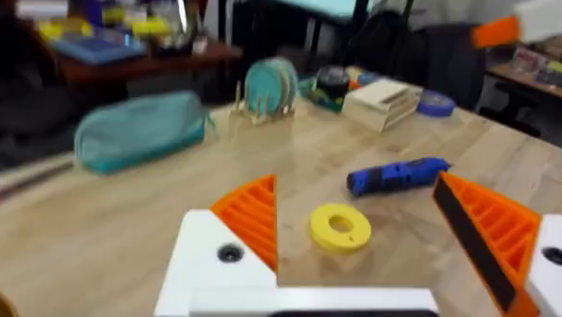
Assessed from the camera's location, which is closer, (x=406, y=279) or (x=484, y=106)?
(x=406, y=279)

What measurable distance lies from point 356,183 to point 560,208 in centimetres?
39.1

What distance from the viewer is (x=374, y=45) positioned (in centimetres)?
182.5

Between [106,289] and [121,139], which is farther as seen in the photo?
[121,139]

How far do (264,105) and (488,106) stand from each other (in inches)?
75.50

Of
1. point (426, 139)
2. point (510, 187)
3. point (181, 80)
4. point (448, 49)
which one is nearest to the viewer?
point (510, 187)

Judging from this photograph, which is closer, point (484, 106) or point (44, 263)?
point (44, 263)

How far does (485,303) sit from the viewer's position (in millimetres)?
448

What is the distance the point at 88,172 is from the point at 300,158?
37.1 cm

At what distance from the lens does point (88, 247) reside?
1.441 ft

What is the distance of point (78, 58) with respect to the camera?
124.9 cm

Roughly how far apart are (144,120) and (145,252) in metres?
0.242

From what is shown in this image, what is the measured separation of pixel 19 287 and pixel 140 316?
0.144m

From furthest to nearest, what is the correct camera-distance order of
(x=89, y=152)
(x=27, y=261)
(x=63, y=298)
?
(x=89, y=152)
(x=27, y=261)
(x=63, y=298)

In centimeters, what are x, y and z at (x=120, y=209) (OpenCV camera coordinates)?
(-23.6, 7.5, 50.3)

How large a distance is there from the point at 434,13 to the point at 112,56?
7.244ft

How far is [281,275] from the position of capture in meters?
0.442

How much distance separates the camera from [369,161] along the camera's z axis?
2.272ft

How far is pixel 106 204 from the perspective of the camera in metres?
0.509

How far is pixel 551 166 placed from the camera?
2.495 ft

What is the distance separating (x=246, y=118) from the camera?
0.783 m

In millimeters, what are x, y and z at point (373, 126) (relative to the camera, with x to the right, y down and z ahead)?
(213, -75, 808)

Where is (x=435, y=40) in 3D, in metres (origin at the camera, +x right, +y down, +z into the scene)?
(0.805, -0.616, 1.840)
